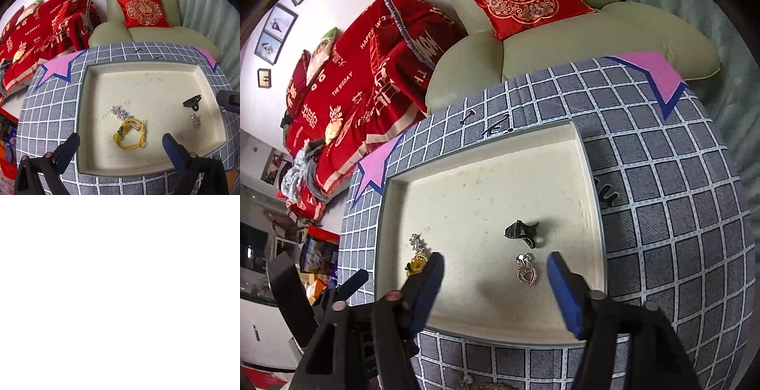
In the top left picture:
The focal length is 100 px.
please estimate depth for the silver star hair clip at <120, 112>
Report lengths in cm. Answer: 17.6
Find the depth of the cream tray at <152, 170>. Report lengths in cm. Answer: 10.9
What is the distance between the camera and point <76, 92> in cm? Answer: 21.2
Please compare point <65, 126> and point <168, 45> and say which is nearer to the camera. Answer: point <65, 126>
